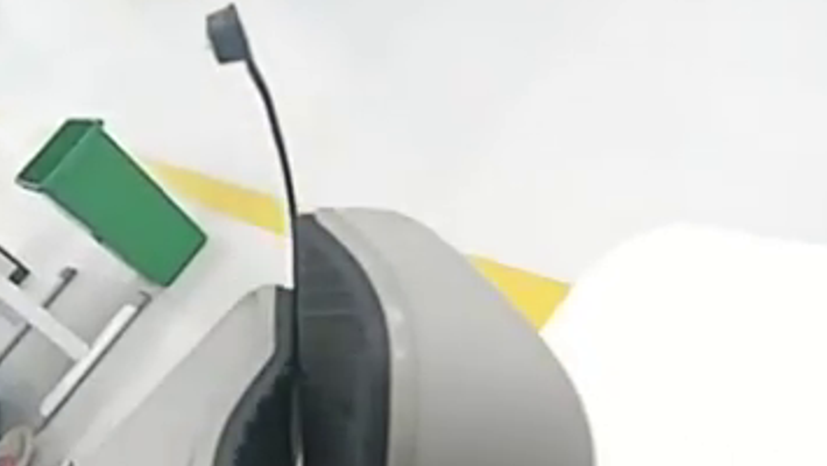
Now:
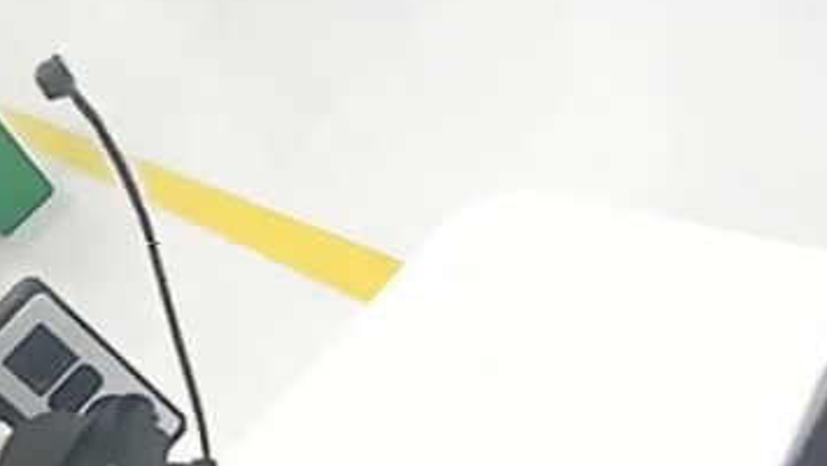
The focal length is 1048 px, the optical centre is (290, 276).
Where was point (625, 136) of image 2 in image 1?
[787, 130]
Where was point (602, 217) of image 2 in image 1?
[755, 252]
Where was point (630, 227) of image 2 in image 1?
[786, 261]
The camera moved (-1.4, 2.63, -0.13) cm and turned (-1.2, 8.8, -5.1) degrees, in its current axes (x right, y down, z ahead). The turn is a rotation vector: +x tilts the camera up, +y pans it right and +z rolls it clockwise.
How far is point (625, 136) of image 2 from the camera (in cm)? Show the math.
In image 1: (787, 130)
Lens distortion: small
With the camera's turn undone = (787, 130) rotated by (1.2, -8.8, 5.1) degrees = (614, 152)
Parallax in y = 152 − 136 = 16 px
Pixels from centre = 152 − 276 = -124 px
Depth = (focal length × move down − pixels from centre × move ahead) ÷ parallax = (1048 × 2.63 − (-124) × (-0.13)) ÷ 16 = (2756.24 − 16.12) ÷ 16 = 2740.12 ÷ 16 = 171.3 cm
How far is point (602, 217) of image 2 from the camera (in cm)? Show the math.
In image 1: (755, 252)
Lens distortion: small
With the camera's turn undone = (755, 252) rotated by (1.2, -8.8, 5.1) degrees = (575, 264)
Parallax in y = 264 − 217 = 47 px
Pixels from centre = 264 − 276 = -12 px
Depth = (focal length × move down − pixels from centre × move ahead) ÷ parallax = (1048 × 2.63 − (-12) × (-0.13)) ÷ 47 = (2756.24 − 1.56) ÷ 47 = 2754.68 ÷ 47 = 58.6 cm
